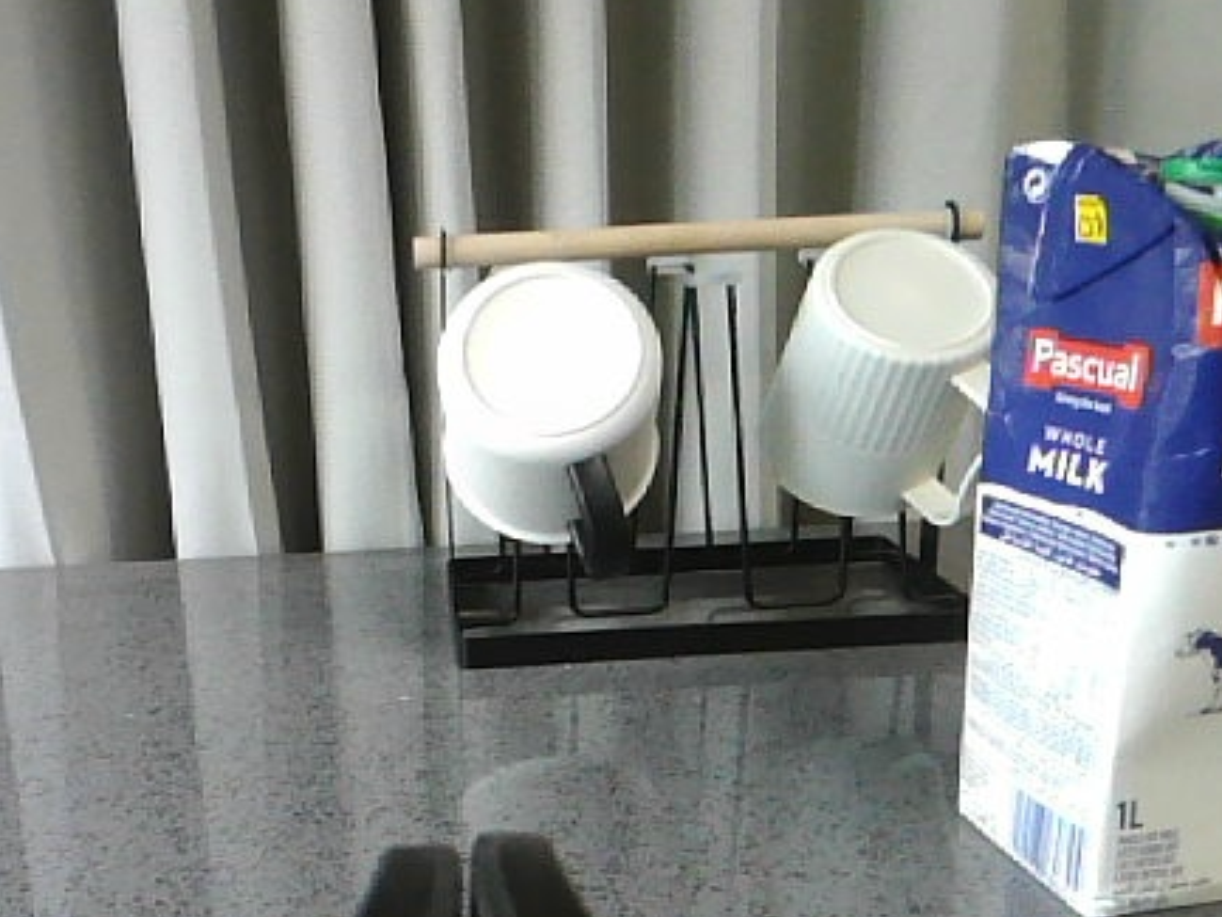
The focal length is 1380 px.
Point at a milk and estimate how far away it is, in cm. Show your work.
Position in the image: (1172, 529)
Endpoints: (1142, 908), (1207, 144)
Size in the image = √((1207 − 1142)² + (908 − 144)²) = 767 px
Actual size ≈ 19.6 cm
Distance = focal length × actual size / size in the image = 1380 × 19.6 / 767 = 35.3 cm
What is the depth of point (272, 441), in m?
0.776
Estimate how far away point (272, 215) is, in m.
0.748
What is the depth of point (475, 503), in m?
0.578
